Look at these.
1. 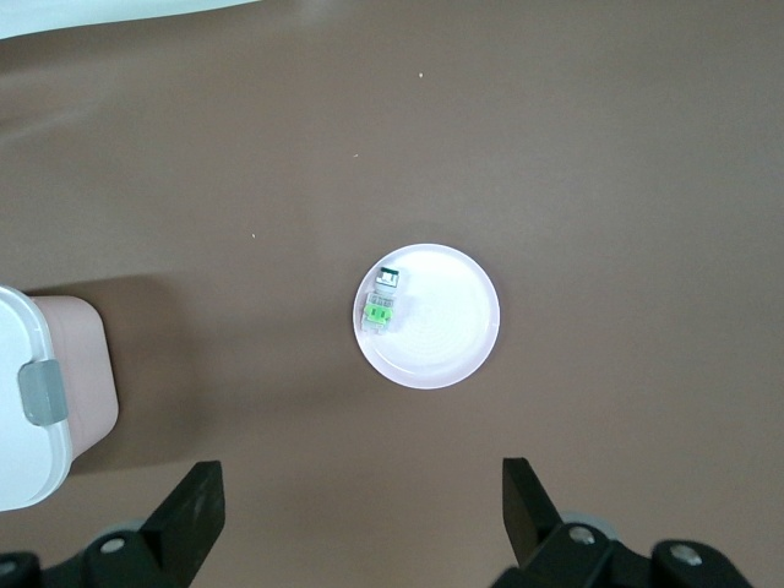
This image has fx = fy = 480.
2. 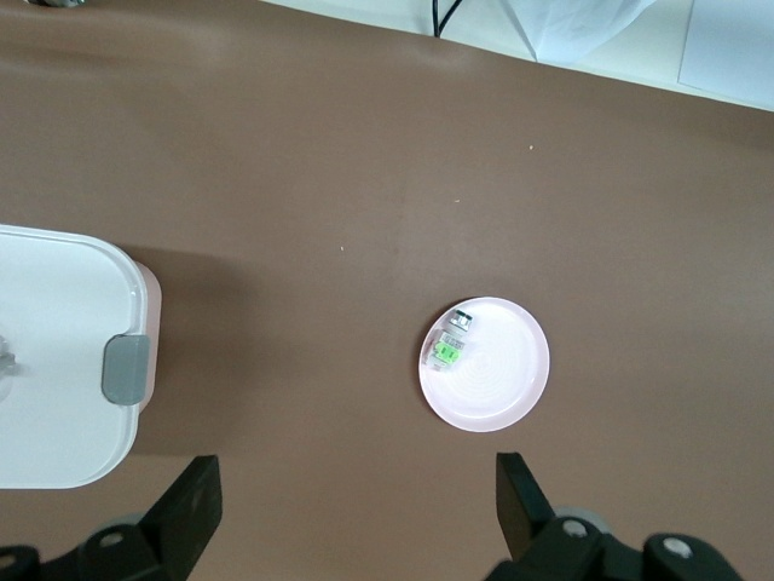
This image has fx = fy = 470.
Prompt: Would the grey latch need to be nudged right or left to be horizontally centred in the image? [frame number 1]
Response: Right.

